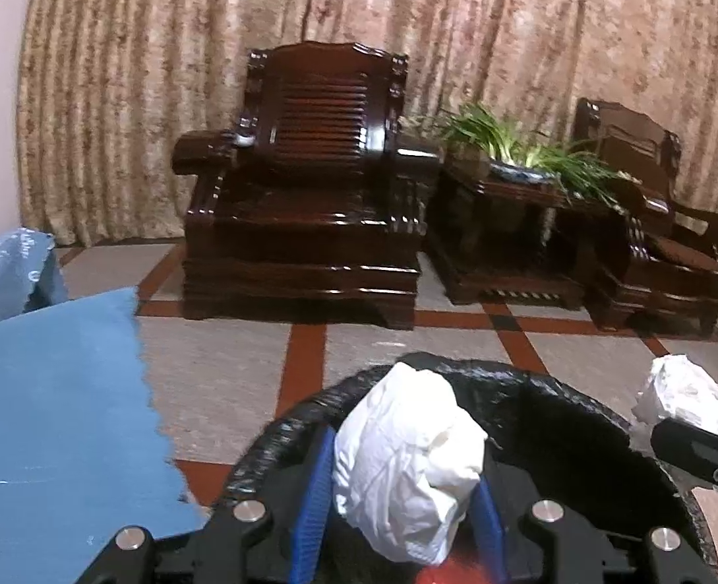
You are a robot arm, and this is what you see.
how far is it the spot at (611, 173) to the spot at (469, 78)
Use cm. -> Approximately 79.2 centimeters.
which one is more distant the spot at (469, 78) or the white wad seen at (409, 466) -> The spot at (469, 78).
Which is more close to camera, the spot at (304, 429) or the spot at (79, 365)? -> The spot at (304, 429).
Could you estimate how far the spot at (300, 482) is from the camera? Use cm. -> Approximately 8.7 centimeters.
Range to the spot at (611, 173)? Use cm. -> Approximately 144.5 centimeters.
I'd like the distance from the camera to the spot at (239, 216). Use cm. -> Approximately 124.8 centimeters.
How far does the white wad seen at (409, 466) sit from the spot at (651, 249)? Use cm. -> Approximately 175.1 centimeters.
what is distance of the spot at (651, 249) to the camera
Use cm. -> Approximately 135.6 centimeters.
